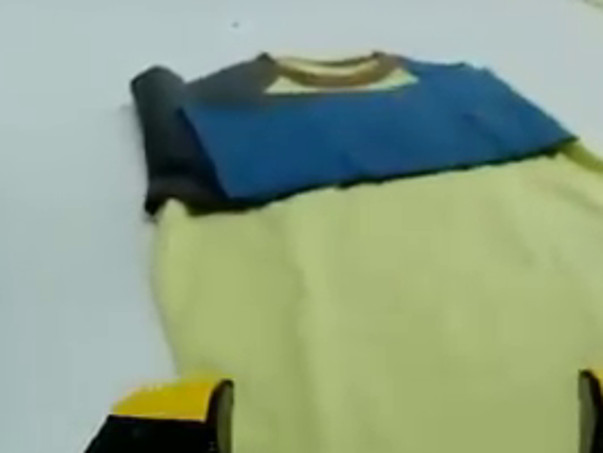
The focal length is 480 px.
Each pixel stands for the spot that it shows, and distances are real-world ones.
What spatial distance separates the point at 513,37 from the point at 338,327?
21.99 inches

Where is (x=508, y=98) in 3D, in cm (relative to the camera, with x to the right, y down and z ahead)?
(19.0, -11.7, 40.4)

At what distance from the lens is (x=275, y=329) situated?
0.724 ft

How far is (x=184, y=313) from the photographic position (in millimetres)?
222

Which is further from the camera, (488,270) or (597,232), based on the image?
(597,232)

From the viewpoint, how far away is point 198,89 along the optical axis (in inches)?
14.77

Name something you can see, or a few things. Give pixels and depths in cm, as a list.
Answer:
- pale yellow rectangular cloth template (434, 354): 21.5 cm

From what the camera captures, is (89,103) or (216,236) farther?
(89,103)

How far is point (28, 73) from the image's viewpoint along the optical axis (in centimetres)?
38.6

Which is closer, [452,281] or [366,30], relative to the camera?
[452,281]

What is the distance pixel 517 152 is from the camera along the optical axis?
1.115ft

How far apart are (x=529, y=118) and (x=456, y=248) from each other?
0.183 m

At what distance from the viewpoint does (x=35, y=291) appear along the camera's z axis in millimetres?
223

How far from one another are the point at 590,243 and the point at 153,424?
0.942ft

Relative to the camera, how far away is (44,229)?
0.836 ft

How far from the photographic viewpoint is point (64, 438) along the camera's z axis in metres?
0.171

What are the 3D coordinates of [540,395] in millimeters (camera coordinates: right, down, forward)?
(106, 83, 197)

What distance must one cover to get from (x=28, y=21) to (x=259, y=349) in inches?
19.99
